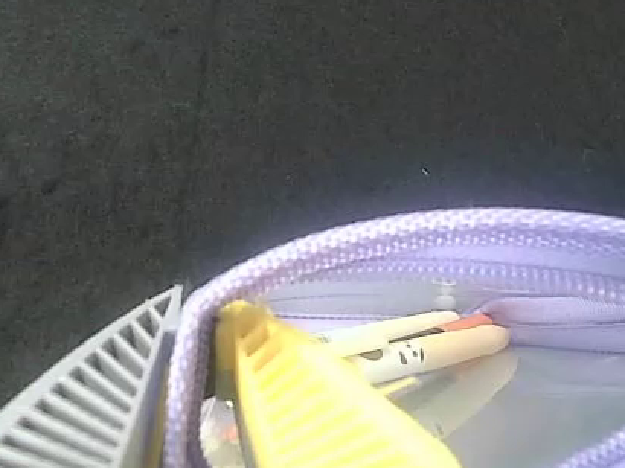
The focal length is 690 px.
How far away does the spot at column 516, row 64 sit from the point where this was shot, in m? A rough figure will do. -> 0.31 m
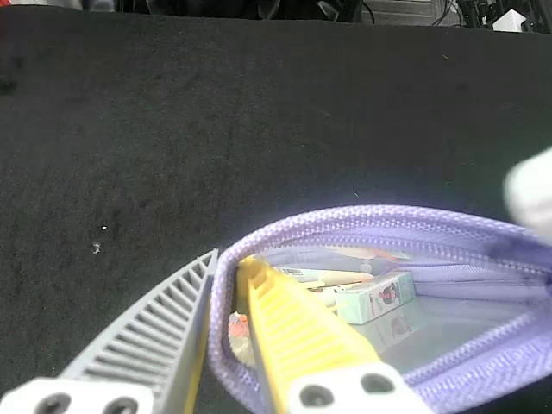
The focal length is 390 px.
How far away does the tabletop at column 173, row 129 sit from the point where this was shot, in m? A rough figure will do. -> 0.32 m
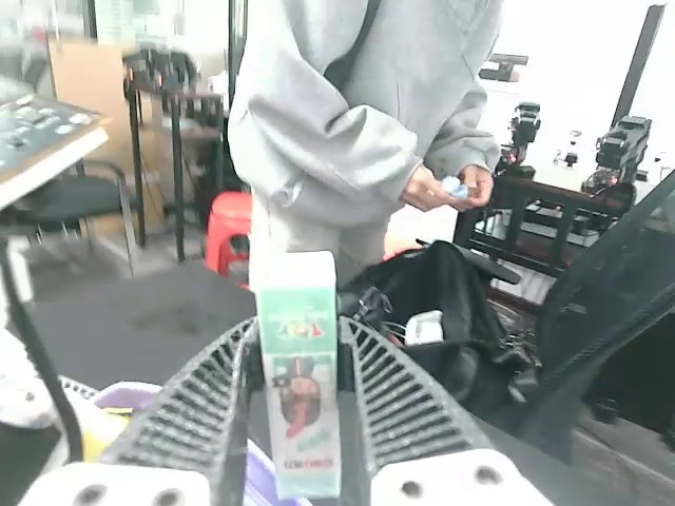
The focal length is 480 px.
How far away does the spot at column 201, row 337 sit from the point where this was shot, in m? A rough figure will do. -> 0.57 m
